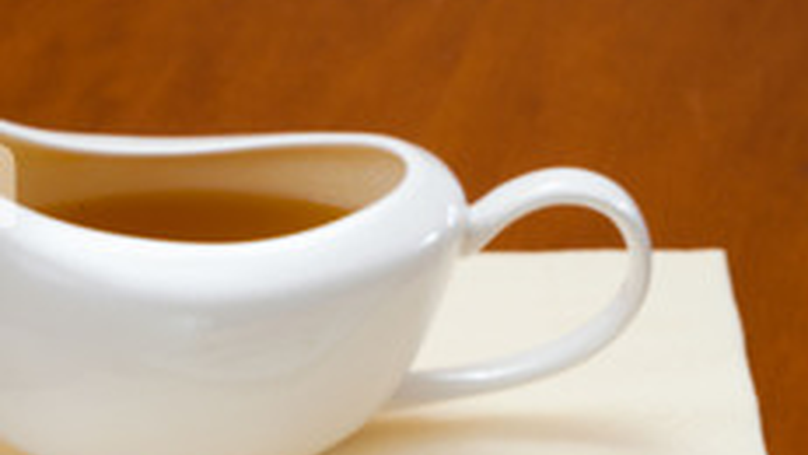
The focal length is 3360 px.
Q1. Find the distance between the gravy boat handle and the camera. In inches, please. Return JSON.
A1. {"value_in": 35.2}

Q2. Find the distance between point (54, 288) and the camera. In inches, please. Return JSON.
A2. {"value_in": 31.8}

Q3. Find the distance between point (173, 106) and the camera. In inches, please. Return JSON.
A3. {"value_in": 41.1}

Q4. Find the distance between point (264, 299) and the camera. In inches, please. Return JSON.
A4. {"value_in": 32.2}

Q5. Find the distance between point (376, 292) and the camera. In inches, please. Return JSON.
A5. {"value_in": 32.8}

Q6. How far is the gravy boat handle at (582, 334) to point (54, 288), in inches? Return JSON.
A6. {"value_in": 6.1}

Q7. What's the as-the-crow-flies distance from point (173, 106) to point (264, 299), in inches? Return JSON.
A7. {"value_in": 9.7}

